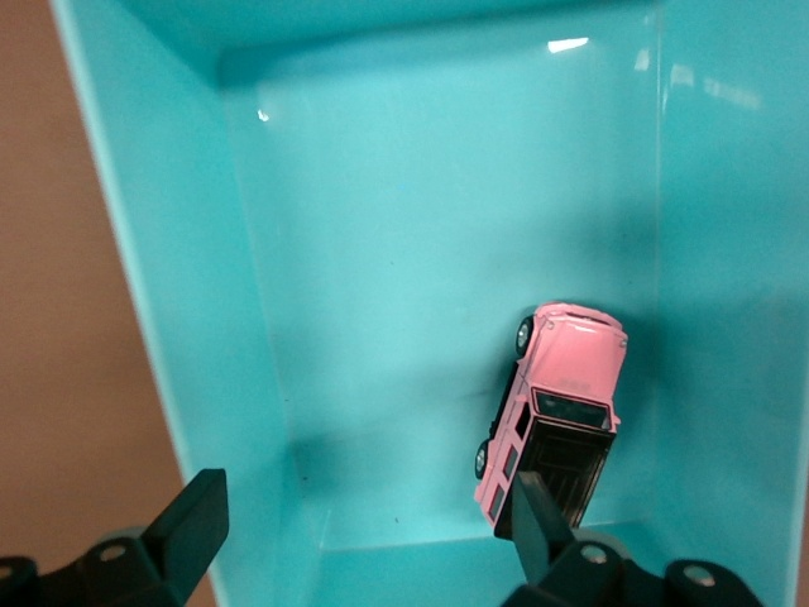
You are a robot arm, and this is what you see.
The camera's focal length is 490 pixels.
(1) Do you know how far the fingertips are from the pink jeep toy? Answer in a sentence.
Solution: The distance from the fingertips to the pink jeep toy is 0.113 m.
(2) gripper to the turquoise bin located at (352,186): go left or go right? Answer in a sentence.
Solution: The turquoise bin is positioned to the gripper's left.
(3) What is the forward (approach-axis) distance from the jaw tips to the turquoise bin? Answer in a sentence.
Solution: For the fingertips to be even with the turquoise bin, the arm must advance 0.109 m.
(4) How much up or down, in end-effector terms, separates the jaws' aim from the turquoise bin? Answer in a sentence.
Solution: According to the wrist camera, the turquoise bin sits relative to the claw's center line at 0.111 m up.
